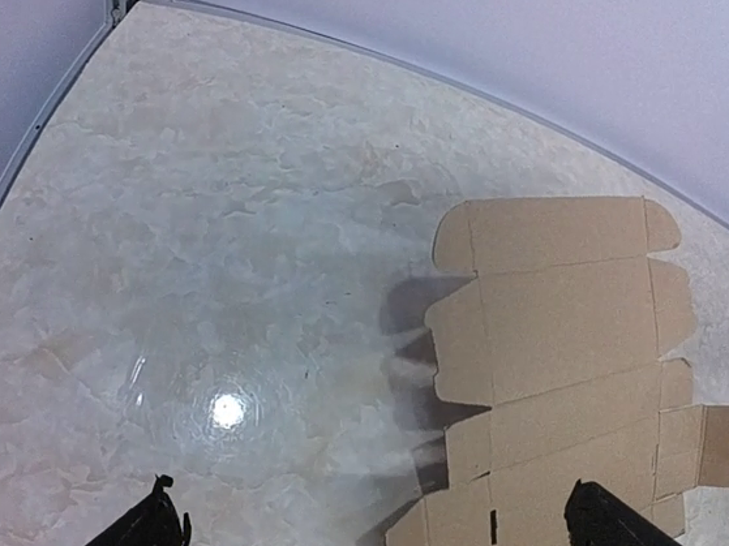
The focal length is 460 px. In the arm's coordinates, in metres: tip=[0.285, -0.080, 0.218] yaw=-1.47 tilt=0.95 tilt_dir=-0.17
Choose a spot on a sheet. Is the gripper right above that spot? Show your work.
Sheet: pixel (562, 329)
Spot straight below the gripper: (258, 500)
Offset right in the image ≈ 0.177 m
Offset up in the image ≈ 0.103 m
Image right, in the arm's axes = (cos(yaw), sin(yaw)) = (cos(-1.47), sin(-1.47)) = (0.101, -0.995)
Image up, in the arm's axes = (-sin(yaw), cos(yaw)) = (0.995, 0.101)
Move = offset right × image right + offset up × image up = 0.177 × (0.101, -0.995) + 0.103 × (0.995, 0.101) = (0.120, -0.166) m
Goal = tip + move = (0.285, -0.080) + (0.120, -0.166) = (0.405, -0.246) m
Length of the move = √(0.120² + (-0.166)²) = 0.205 m
Lined up (within 0.02 m)? 0.205 ≥ 0.02, so no
